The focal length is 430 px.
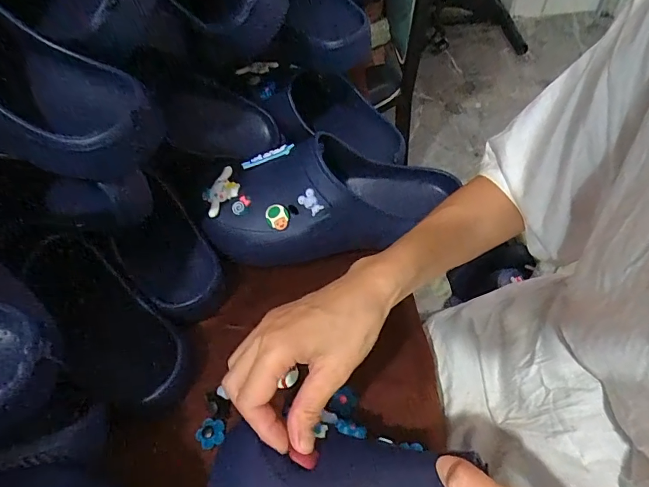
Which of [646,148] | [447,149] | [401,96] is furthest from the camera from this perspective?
[447,149]

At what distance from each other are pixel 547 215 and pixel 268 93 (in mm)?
374

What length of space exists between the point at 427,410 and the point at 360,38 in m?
0.428

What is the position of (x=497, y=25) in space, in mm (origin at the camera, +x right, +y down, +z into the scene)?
(744, -937, 1804)

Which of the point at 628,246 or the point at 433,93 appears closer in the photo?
the point at 628,246

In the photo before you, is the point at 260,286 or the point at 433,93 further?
the point at 433,93

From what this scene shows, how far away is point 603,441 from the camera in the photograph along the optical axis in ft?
1.099

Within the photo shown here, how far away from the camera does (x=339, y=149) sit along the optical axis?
0.488 meters

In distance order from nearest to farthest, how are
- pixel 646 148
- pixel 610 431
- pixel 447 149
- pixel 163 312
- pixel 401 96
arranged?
pixel 646 148 < pixel 610 431 < pixel 163 312 < pixel 401 96 < pixel 447 149

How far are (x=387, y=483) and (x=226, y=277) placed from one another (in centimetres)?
27.9

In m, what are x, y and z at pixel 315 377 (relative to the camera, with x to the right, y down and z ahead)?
(-0.006, 0.088, 0.283)

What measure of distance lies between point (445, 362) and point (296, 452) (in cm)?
25.6

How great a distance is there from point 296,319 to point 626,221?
22.2 centimetres

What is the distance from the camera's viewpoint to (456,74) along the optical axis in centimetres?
167.1

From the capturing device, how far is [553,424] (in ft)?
1.198

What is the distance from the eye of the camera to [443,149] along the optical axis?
1511 mm

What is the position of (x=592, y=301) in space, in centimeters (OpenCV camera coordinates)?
(19.9, 4.3, 30.9)

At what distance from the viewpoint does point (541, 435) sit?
14.50 inches

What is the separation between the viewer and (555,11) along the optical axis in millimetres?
1858

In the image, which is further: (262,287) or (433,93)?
(433,93)

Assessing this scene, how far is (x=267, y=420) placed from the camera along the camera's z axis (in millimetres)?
274

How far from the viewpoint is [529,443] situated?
374mm

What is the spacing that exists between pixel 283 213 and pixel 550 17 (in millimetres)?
1961
